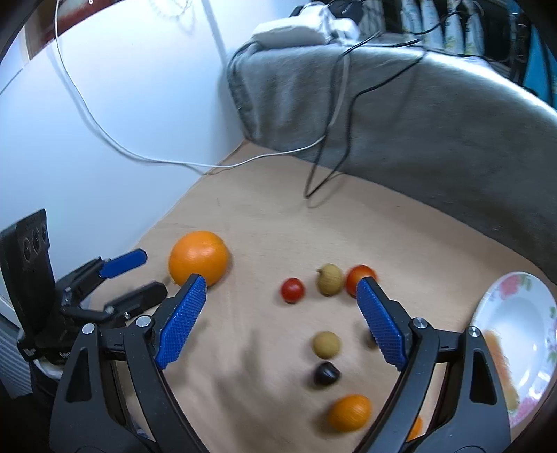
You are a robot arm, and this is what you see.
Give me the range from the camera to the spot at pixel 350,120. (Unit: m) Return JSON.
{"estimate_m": 0.244}

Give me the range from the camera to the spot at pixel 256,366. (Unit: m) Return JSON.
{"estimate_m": 0.170}

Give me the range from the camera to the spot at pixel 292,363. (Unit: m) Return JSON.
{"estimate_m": 0.167}

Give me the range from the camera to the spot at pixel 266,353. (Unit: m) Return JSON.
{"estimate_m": 0.178}

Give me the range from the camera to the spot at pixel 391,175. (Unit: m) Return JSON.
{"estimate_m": 0.255}

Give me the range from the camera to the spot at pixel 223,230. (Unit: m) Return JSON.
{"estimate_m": 0.292}

